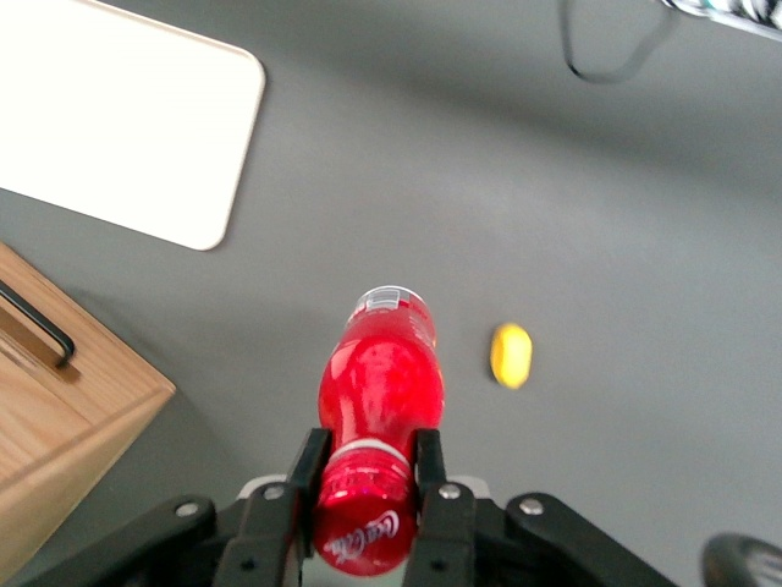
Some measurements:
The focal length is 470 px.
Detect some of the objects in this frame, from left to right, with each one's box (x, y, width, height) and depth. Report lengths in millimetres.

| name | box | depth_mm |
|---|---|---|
| wooden drawer box | [0, 243, 175, 340] | 480 |
| white rectangular board | [0, 0, 265, 249] | 622 |
| yellow oval object | [490, 323, 43, 66] | 625 |

